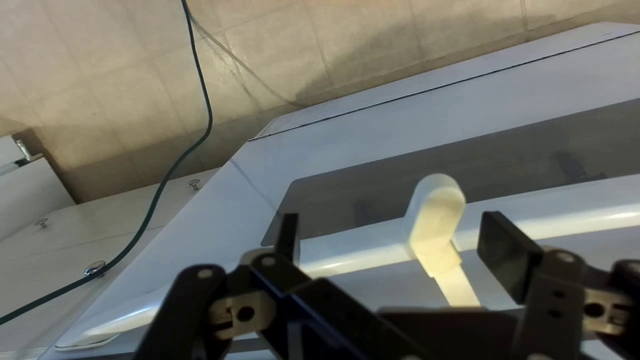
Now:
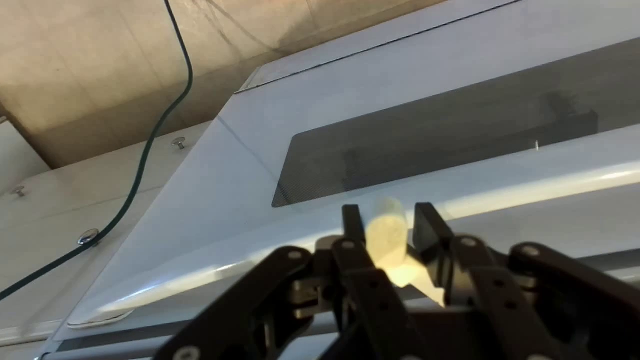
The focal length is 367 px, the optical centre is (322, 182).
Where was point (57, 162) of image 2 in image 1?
[82, 197]
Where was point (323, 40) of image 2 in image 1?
[337, 95]
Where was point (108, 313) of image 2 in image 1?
[93, 337]
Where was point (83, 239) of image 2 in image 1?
[89, 270]
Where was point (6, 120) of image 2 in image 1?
[42, 156]
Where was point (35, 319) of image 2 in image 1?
[31, 344]
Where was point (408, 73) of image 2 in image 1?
[406, 128]
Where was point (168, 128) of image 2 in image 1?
[187, 170]
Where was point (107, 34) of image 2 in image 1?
[142, 83]
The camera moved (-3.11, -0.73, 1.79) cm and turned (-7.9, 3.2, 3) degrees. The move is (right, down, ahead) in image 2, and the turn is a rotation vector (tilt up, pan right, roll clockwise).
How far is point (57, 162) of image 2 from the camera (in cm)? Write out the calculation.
Match in image 1: (82, 197)
Lens distortion: small
With the camera's turn undone = (82, 197) rotated by (7.9, -3.2, -3) degrees = (51, 160)
Disparity in x = 51 - 57 = -6 px, too small to triangulate
Depth by eye ~ 122.9 cm
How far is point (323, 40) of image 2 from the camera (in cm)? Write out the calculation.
Match in image 1: (337, 95)
Lens distortion: small
With the camera's turn undone = (337, 95) rotated by (7.9, -3.2, -3) degrees = (311, 39)
Disparity in x = 311 - 323 = -12 px
Pixels from centre = 311 - 322 = -11 px
Depth = (focal length * move right - pixels from centre * move ahead) / disparity = (367 * (-3.11) - (-11) * 1.79) / (-12) = (-1141.37 - (-19.69)) / (-12) = -1121.68 / (-12) = 93.5 cm
